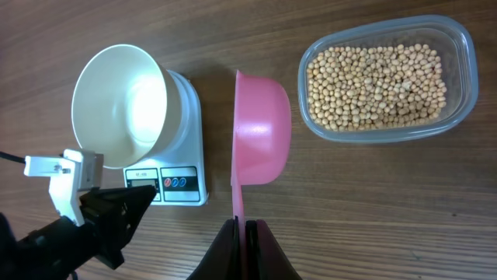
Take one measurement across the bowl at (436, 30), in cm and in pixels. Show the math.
Physical size ≈ 12.2 cm
Edges: (379, 22), (396, 141)
Size in pixels = √((396 − 379)² + (141 − 22)²) = 120 px
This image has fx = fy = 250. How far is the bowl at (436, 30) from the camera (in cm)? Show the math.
Depth = focal length × physical size ÷ size in pixels = 250 × 12.2 ÷ 120 = 25.4 cm
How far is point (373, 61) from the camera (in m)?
0.283
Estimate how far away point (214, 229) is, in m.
0.389
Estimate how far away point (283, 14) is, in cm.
36.8
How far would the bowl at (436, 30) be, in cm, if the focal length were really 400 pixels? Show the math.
Depth = focal length × physical size ÷ size in pixels = 400 × 12.2 ÷ 120 = 40.7 cm
